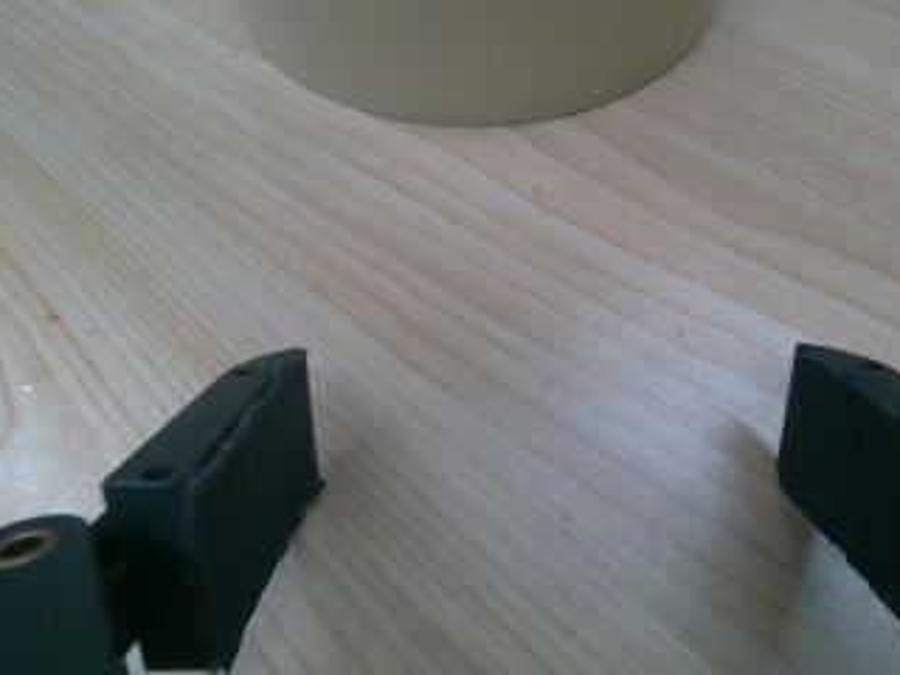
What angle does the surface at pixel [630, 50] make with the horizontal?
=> about 82°
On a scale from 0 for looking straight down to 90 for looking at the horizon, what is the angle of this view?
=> about 29°
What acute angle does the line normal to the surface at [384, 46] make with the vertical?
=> about 86°
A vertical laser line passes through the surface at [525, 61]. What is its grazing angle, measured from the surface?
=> about 7°
